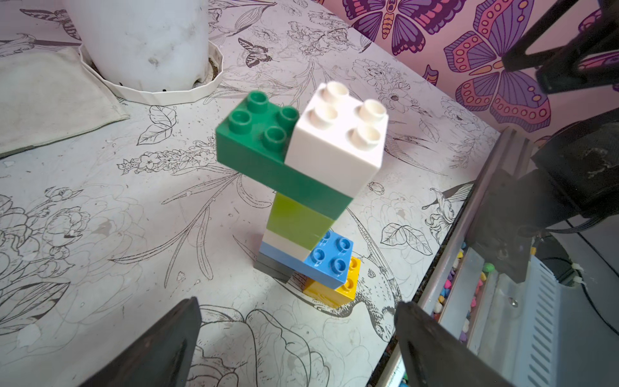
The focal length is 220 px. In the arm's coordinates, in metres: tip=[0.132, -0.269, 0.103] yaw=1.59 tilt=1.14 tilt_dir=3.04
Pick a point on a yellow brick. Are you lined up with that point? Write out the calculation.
Yellow brick: pixel (335, 294)
Where the gripper would land, going straight down: (267, 337)
Offset right in the picture ≈ 0.046 m
Offset up in the picture ≈ 0.025 m
Picture right, in the arm's axes = (cos(yaw), sin(yaw)) = (cos(1.59), sin(1.59)) = (-0.019, 1.000)
Picture up, in the arm's axes = (-sin(yaw), cos(yaw)) = (-1.000, -0.019)
Move = offset right * picture right + offset up * picture up = 0.046 * (-0.019, 1.000) + 0.025 * (-1.000, -0.019) = (-0.026, 0.046) m
New position = tip + move = (0.132, -0.269) + (-0.026, 0.046) = (0.106, -0.223) m
Length of the move = sqrt((-0.026)^2 + 0.046^2) = 0.053 m
Lined up (within 0.02 m)? 0.053 >= 0.02, so no
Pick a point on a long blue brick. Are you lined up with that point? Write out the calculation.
Long blue brick: pixel (328, 258)
Where the gripper would land, going straight down: (267, 337)
Offset right in the picture ≈ 0.031 m
Offset up in the picture ≈ 0.040 m
Picture right, in the arm's axes = (cos(yaw), sin(yaw)) = (cos(1.59), sin(1.59)) = (-0.019, 1.000)
Picture up, in the arm's axes = (-sin(yaw), cos(yaw)) = (-1.000, -0.019)
Move = offset right * picture right + offset up * picture up = 0.031 * (-0.019, 1.000) + 0.040 * (-1.000, -0.019) = (-0.041, 0.030) m
New position = tip + move = (0.132, -0.269) + (-0.041, 0.030) = (0.091, -0.239) m
Length of the move = sqrt((-0.041)^2 + 0.030^2) = 0.051 m
Lined up (within 0.02 m)? 0.051 >= 0.02, so no
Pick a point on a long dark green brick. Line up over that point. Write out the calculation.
Long dark green brick: pixel (255, 140)
Where the gripper would land, going straight down: (267, 337)
Offset right in the picture ≈ -0.030 m
Offset up in the picture ≈ 0.052 m
Picture right, in the arm's axes = (cos(yaw), sin(yaw)) = (cos(1.59), sin(1.59)) = (-0.019, 1.000)
Picture up, in the arm's axes = (-sin(yaw), cos(yaw)) = (-1.000, -0.019)
Move = offset right * picture right + offset up * picture up = -0.030 * (-0.019, 1.000) + 0.052 * (-1.000, -0.019) = (-0.051, -0.031) m
New position = tip + move = (0.132, -0.269) + (-0.051, -0.031) = (0.081, -0.300) m
Length of the move = sqrt((-0.051)^2 + (-0.031)^2) = 0.060 m
Lined up to begin with (within 0.02 m)? 0.060 >= 0.02, so no
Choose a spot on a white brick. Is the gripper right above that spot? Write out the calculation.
White brick: pixel (334, 143)
Where the gripper would land, going straight down: (267, 337)
Offset right in the picture ≈ -0.003 m
Offset up in the picture ≈ 0.039 m
Picture right, in the arm's axes = (cos(yaw), sin(yaw)) = (cos(1.59), sin(1.59)) = (-0.019, 1.000)
Picture up, in the arm's axes = (-sin(yaw), cos(yaw)) = (-1.000, -0.019)
Move = offset right * picture right + offset up * picture up = -0.003 * (-0.019, 1.000) + 0.039 * (-1.000, -0.019) = (-0.039, -0.004) m
New position = tip + move = (0.132, -0.269) + (-0.039, -0.004) = (0.093, -0.273) m
Length of the move = sqrt((-0.039)^2 + (-0.004)^2) = 0.039 m
Lined up (within 0.02 m)? 0.039 >= 0.02, so no
